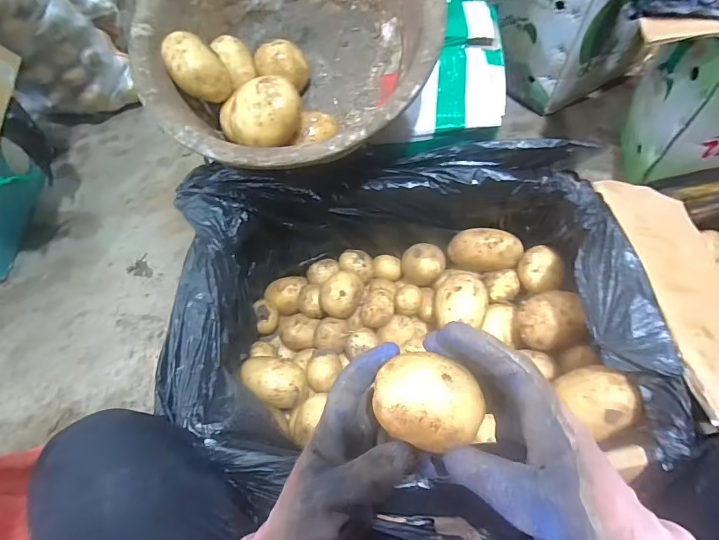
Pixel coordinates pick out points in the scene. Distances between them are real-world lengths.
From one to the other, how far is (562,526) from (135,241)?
1000 mm

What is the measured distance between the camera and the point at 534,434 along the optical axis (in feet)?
0.74

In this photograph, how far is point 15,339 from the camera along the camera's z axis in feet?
2.79

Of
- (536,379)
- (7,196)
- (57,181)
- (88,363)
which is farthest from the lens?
(57,181)

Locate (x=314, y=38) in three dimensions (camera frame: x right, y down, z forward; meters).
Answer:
(-0.066, -0.343, 0.607)

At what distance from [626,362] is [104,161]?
49.76 inches

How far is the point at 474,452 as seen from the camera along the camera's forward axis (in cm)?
22.9

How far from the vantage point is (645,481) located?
0.37m

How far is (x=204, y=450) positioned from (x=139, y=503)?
0.245 feet

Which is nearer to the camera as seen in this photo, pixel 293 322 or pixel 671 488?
pixel 671 488

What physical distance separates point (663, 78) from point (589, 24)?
0.668ft

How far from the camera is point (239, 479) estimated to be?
372 millimetres

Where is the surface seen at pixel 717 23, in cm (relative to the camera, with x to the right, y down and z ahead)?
(56.5, -38.8, 64.5)

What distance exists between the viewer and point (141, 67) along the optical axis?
0.48 m

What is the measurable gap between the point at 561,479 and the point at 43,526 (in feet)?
1.10

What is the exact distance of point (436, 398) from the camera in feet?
0.77

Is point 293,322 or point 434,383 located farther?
point 293,322

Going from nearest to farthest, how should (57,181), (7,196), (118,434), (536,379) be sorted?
(536,379) → (118,434) → (7,196) → (57,181)

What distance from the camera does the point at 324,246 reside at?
0.61m

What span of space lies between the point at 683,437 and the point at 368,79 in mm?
539

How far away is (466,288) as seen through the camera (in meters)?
0.54

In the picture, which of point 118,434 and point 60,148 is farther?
point 60,148

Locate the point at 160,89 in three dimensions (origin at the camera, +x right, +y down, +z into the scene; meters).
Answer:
(-0.234, -0.212, 0.483)
